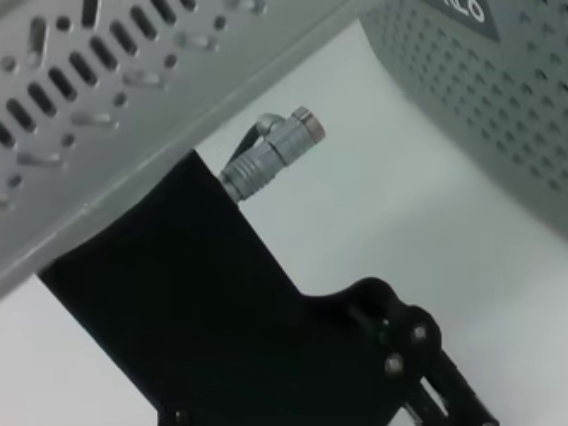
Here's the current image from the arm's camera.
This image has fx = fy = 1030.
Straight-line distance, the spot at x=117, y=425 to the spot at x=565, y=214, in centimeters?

About 18.0 centimeters.

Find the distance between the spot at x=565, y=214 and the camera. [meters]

About 0.348 meters.

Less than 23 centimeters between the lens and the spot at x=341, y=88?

No.

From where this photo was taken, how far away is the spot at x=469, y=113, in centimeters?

About 37.3 centimeters.

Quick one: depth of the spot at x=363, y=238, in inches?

About 16.1 inches.

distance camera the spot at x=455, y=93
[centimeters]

About 37.5 centimeters.

